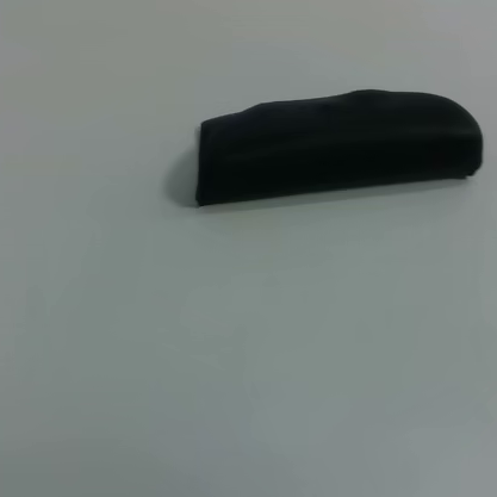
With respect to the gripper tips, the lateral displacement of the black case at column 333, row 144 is 59 mm to the right.
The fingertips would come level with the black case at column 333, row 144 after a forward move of 338 mm.
